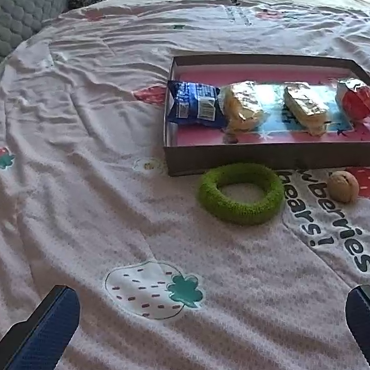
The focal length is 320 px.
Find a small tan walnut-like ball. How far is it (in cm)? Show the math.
Pixel: (343, 185)
Edge pixels: (341, 203), (344, 170)
Span in pixels = sqrt((344 - 341)^2 + (203 - 170)^2) = 33 px
Actual span ≈ 3.2 cm
Depth = focal length * actual span / span in pixels = 320 * 3.2 / 33 = 31.0 cm
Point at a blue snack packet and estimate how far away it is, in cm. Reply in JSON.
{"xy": [195, 103], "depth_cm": 36.8}
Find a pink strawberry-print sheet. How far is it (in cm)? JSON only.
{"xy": [97, 235], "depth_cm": 27.3}
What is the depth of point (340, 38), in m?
0.572
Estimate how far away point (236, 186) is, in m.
0.318
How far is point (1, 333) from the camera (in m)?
0.196
